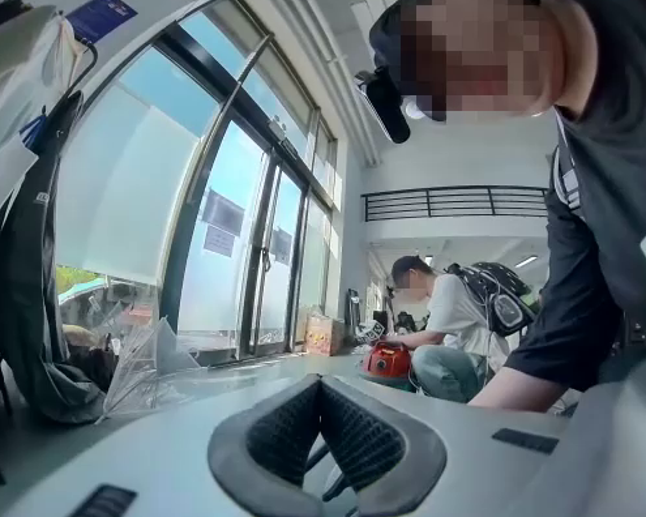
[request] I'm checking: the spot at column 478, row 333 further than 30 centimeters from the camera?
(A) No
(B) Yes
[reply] (B)
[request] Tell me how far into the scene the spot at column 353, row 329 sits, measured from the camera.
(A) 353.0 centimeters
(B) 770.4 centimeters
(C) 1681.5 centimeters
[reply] (A)
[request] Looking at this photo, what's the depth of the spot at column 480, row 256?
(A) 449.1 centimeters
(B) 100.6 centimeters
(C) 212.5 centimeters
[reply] (A)
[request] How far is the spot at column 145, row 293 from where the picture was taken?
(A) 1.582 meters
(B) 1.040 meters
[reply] (B)
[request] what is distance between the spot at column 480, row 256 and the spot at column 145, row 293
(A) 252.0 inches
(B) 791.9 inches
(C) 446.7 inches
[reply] (A)
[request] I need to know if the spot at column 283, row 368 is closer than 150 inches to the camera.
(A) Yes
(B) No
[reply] (A)
